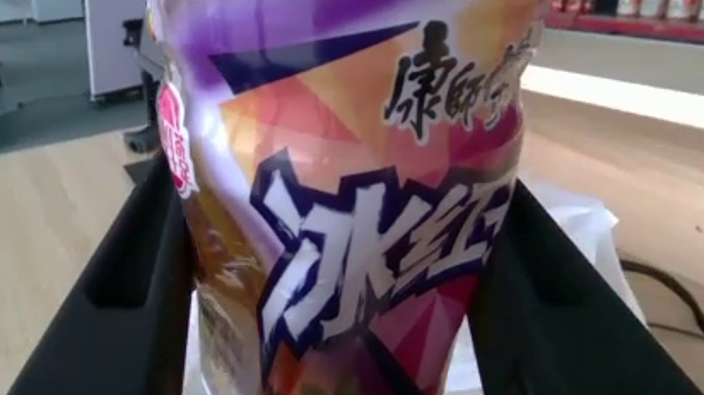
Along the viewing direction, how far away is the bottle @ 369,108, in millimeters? 68
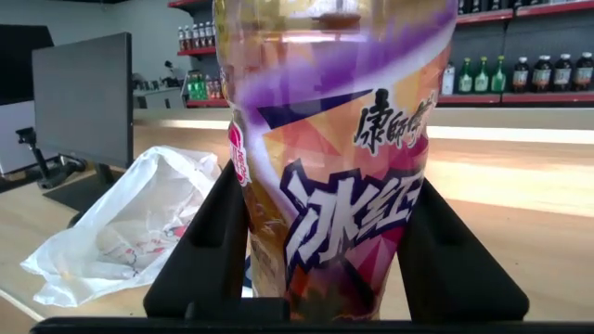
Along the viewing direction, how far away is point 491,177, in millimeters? 494
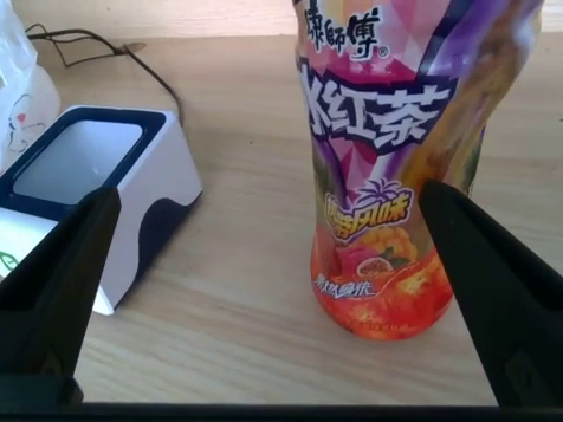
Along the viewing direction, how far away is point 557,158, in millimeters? 248
